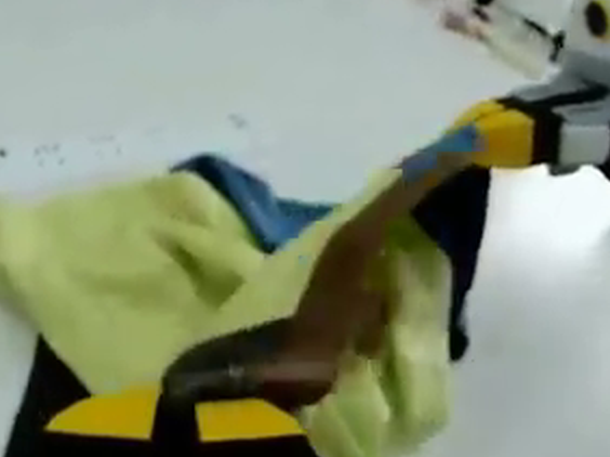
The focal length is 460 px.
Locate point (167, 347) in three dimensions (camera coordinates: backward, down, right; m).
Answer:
(-0.208, 0.058, -0.063)

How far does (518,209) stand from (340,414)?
1.249 feet

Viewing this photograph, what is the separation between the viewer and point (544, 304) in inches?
14.94

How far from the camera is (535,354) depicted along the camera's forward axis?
12.92 inches

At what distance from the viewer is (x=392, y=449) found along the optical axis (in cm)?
22.0

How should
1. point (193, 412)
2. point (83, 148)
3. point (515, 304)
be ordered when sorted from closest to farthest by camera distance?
point (193, 412), point (83, 148), point (515, 304)

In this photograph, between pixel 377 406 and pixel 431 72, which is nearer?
pixel 377 406

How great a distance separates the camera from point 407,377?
0.227 m

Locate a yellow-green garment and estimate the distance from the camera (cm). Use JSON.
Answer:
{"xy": [117, 273], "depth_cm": 21.8}

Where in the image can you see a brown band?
[334, 295]

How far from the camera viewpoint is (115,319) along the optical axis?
0.204 meters

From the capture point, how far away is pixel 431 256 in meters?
0.252

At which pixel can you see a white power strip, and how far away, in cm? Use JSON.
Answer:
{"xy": [74, 148], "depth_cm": 29.7}

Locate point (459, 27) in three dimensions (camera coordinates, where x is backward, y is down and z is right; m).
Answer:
(-1.205, -0.554, 0.485)

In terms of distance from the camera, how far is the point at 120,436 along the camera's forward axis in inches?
3.24

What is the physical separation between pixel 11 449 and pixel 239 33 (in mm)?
546

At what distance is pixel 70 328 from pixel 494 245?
1.199 feet

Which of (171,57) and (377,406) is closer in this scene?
(377,406)

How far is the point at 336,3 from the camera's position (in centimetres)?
90.0

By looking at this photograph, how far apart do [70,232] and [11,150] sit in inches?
4.15
